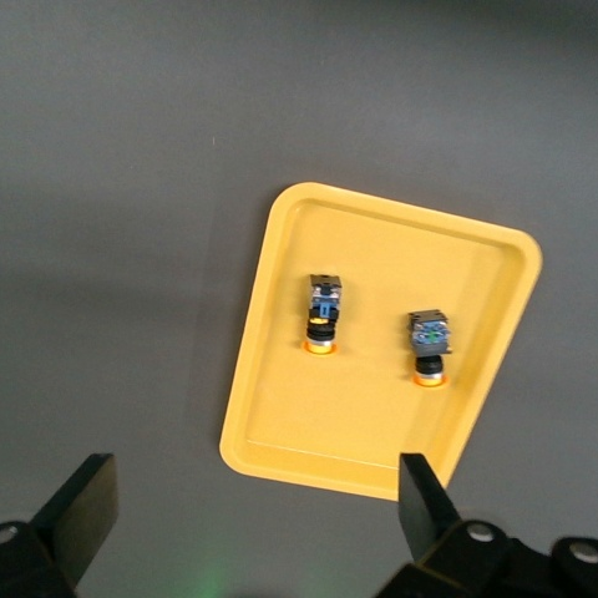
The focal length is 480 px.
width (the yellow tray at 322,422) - 26.5 centimeters
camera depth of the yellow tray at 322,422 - 55.6 centimeters
